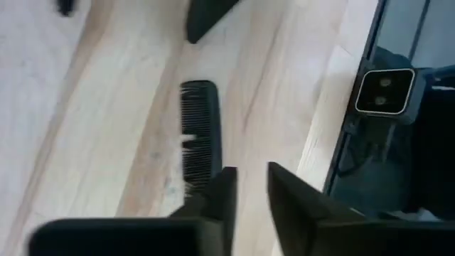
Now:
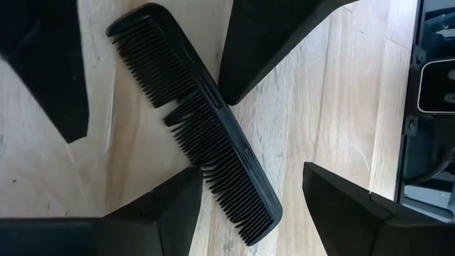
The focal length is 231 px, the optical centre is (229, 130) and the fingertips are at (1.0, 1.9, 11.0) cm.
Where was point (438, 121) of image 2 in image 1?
[371, 121]
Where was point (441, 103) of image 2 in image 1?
[373, 104]
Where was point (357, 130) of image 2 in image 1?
[294, 110]
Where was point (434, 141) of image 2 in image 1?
[364, 138]
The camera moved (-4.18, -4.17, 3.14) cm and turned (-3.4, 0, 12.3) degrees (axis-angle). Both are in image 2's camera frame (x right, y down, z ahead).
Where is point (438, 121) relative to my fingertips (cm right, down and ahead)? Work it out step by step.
In image 1: (371, 121)
Lens distortion: small
Without the rotation = (371, 121) rotated by (3.4, 0, -12.3) degrees = (365, 77)
Disparity in x = 365 - 438 = -73 px
Pixels from centre = 365 - 229 = 136 px
Depth = (focal length · move right - pixels from centre · move ahead) / disparity = (231 · (-4.18) - 136 · 3.14) / (-73) = (-965.58 - 427.04) / (-73) = -1392.62 / (-73) = 19.1 cm
Right of the camera ≈ 17.5 cm
Down from the camera ≈ -0.7 cm
From the fingertips = (right, down, depth) - fingertips = (17.5, -0.7, 19.1) - (1.0, 1.9, 11.0) = (16.5, -2.6, 8.1) cm
Would closing now pinch that exact spot? no
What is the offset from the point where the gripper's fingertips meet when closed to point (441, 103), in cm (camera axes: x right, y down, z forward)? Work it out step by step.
In image 1: (373, 104)
Lens distortion: small
Without the rotation = (373, 104) rotated by (3.4, 0, -12.3) degrees = (364, 60)
Disparity in x = 364 - 441 = -77 px
Pixels from centre = 364 - 229 = 135 px
Depth = (focal length · move right - pixels from centre · move ahead) / disparity = (231 · (-4.18) - 135 · 3.14) / (-77) = (-965.58 - 423.9) / (-77) = -1389.48 / (-77) = 18.0 cm
Right of the camera ≈ 16.7 cm
Down from the camera ≈ -2.1 cm
From the fingertips = (right, down, depth) - fingertips = (16.7, -2.1, 18.0) - (1.0, 1.9, 11.0) = (15.7, -4.0, 7.0) cm
Would closing now pinch that exact spot? no
